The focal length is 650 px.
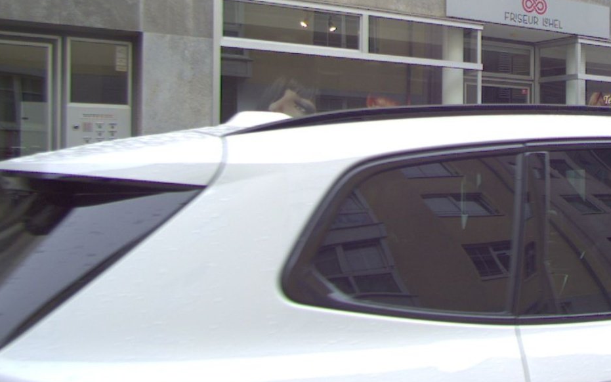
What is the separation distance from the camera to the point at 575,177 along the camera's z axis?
4.90 ft

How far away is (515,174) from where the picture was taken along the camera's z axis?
55.2 inches

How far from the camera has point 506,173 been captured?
1.40 m

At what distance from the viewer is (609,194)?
58.8 inches

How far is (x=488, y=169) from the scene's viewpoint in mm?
1418
